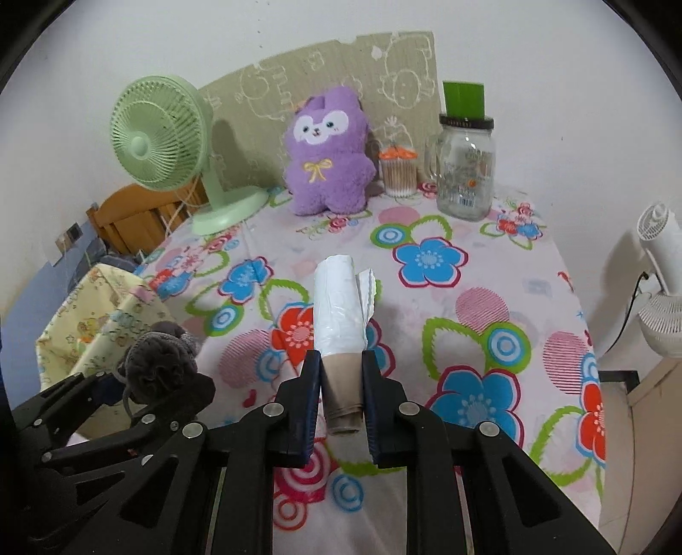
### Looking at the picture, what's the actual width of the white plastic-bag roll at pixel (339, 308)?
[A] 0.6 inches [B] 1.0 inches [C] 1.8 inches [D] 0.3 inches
B

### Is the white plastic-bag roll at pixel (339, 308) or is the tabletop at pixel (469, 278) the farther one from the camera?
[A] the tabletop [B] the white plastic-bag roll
A

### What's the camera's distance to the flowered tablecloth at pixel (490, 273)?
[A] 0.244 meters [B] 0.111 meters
A

